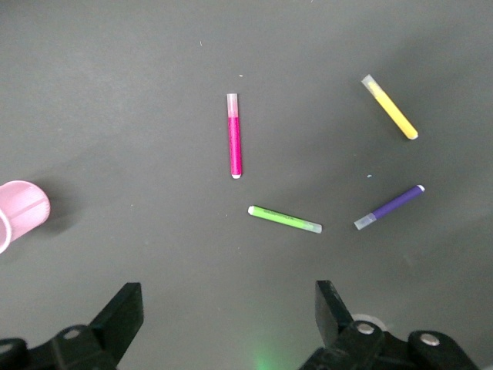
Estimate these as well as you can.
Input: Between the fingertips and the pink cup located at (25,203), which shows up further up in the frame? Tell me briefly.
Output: In the frame, the pink cup located at (25,203) appears further up.
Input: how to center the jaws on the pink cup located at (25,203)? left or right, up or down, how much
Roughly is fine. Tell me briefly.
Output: Roughly 32 cm to the left and 1 cm up.
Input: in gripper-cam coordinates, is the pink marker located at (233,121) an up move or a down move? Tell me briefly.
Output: I'd say up.
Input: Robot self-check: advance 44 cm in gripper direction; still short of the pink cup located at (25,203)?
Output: No
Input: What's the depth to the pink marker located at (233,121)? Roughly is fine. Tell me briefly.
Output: 46 cm, roughly.
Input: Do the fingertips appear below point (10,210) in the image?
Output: Yes.
